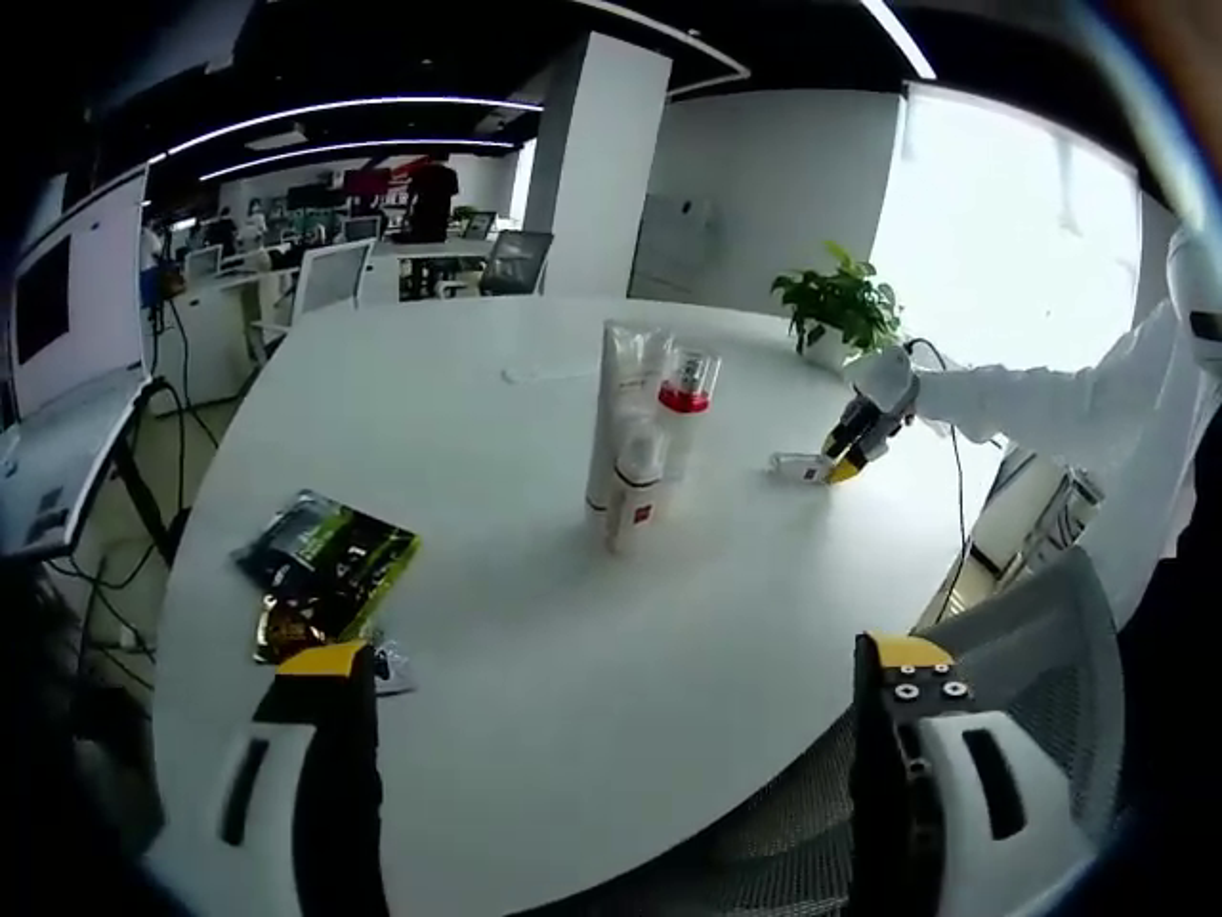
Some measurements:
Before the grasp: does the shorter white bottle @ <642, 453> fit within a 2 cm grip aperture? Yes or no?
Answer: no
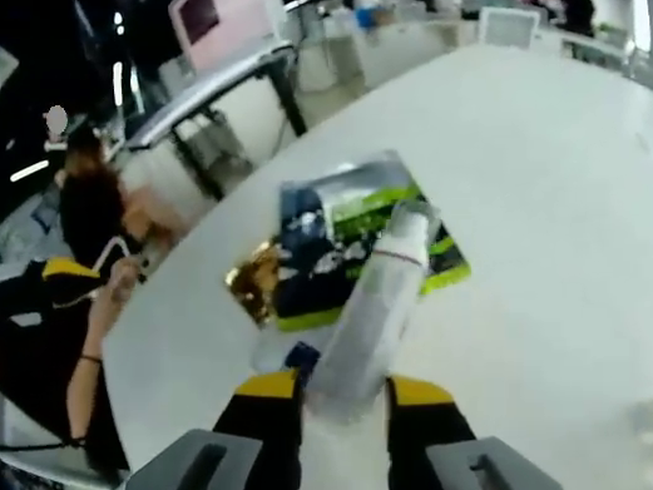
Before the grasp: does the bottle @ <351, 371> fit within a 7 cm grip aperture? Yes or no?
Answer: yes
